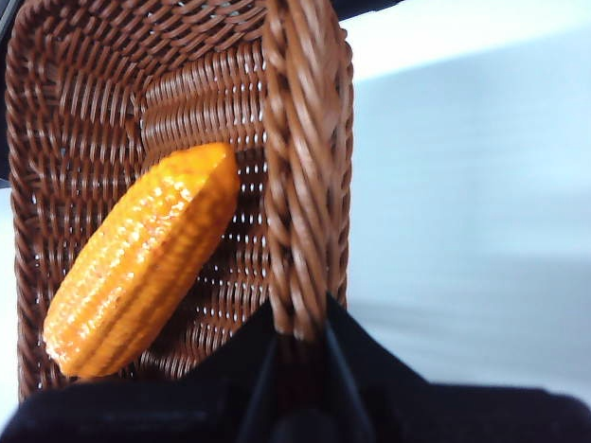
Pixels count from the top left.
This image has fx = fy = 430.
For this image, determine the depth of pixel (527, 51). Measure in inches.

approx. 12.0 in

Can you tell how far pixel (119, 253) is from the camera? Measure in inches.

approx. 6.8 in

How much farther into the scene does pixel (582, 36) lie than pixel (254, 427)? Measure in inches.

approx. 8.1 in

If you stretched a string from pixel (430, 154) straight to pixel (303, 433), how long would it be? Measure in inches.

approx. 10.8 in

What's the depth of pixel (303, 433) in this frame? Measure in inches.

approx. 3.3 in

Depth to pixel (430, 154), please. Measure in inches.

approx. 12.6 in

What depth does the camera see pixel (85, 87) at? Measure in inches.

approx. 9.2 in

